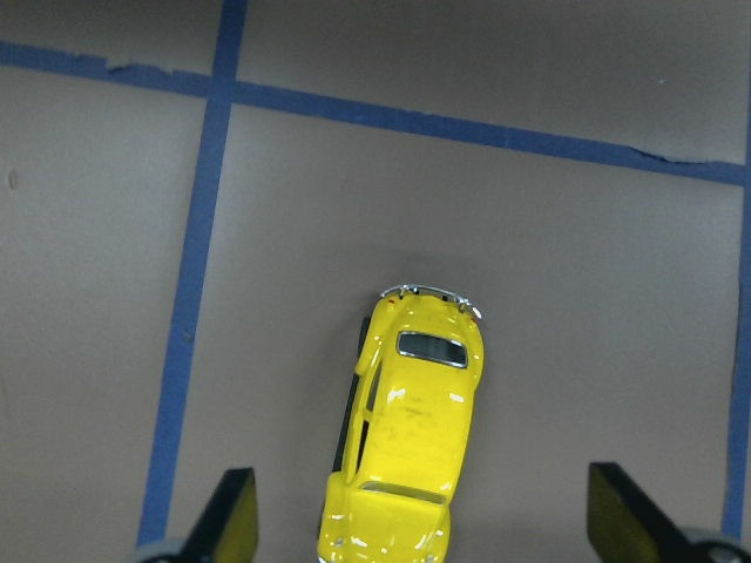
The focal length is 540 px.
[INFO] the car at (418, 370) forward separation from the jaw tips along the approach axis: 2.7 centimetres
[INFO] Own-frame vertical fingertip shift toward the car at (418, 370): Up
